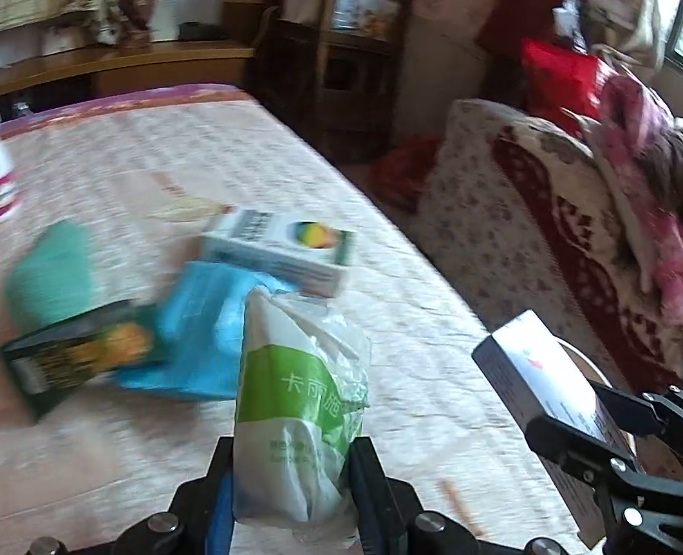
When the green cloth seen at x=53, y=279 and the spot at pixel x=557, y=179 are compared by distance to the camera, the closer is the green cloth seen at x=53, y=279.
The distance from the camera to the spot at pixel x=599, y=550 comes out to 18.2 cm.
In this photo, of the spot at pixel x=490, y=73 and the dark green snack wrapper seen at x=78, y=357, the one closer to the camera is the dark green snack wrapper seen at x=78, y=357.
